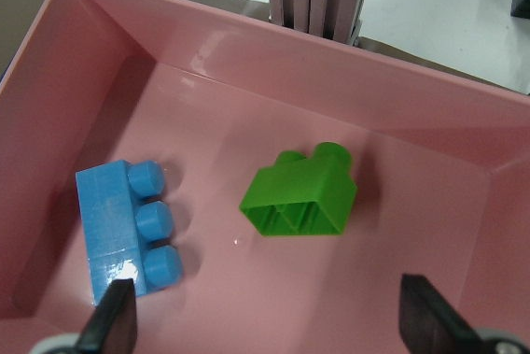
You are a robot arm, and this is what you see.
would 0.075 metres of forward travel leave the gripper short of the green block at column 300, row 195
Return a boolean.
true
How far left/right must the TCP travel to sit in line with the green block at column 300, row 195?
right 0.029 metres
